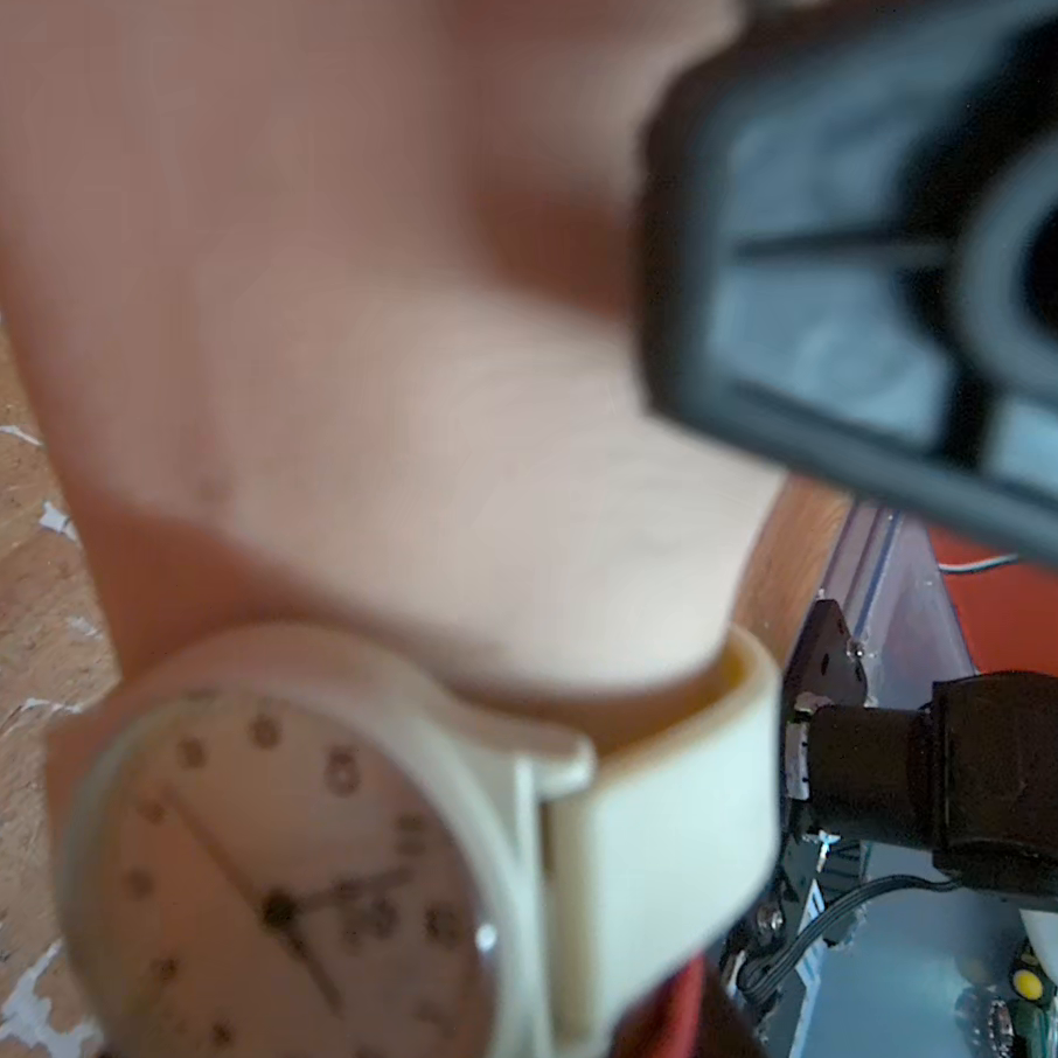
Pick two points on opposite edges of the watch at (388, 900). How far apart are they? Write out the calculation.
True size ~ 5.4 cm
Opposite edges: (57, 900), (751, 900)
Size in the image = 751 - 57 = 694 px
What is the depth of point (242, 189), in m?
0.050
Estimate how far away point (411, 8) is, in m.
0.047
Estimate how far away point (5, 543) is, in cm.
18.0
